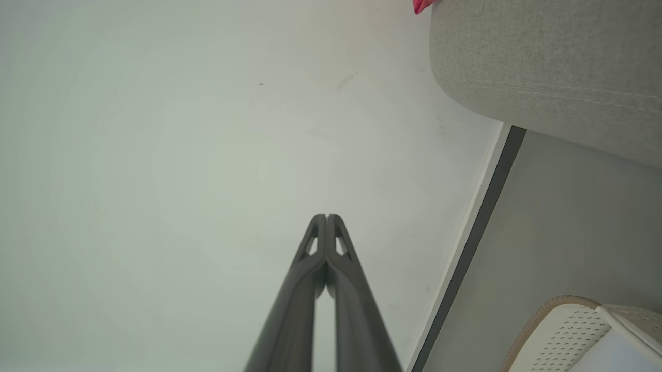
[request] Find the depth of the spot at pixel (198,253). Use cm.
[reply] 66 cm
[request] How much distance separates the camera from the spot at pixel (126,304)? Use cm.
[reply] 72 cm
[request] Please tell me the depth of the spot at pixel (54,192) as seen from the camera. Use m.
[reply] 0.55 m
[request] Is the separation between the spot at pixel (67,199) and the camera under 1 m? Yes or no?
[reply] Yes
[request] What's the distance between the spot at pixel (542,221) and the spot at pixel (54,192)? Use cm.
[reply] 110 cm
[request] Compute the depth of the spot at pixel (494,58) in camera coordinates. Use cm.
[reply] 23 cm
